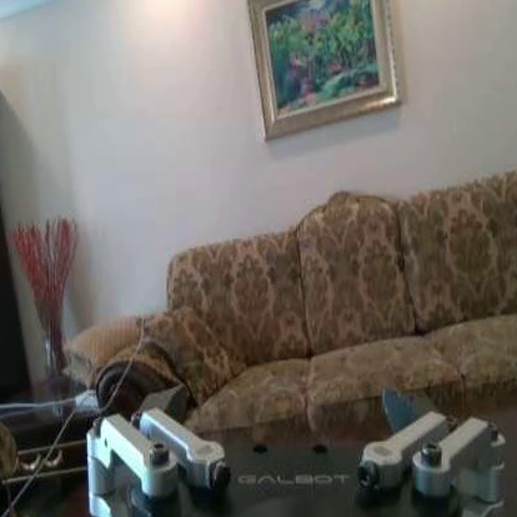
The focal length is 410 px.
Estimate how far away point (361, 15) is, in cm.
232.1
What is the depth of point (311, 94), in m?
2.40
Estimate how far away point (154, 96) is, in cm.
253.5
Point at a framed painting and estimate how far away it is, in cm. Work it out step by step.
Location: (321, 26)
Opposite edges: (256, 56), (391, 38)
Size in the image = √((391 - 256)² + (56 - 38)²) = 136 px
Real size ≈ 77.9 cm
Depth = focal length × real size / size in the image = 410 × 77.9 / 136 = 234.8 cm
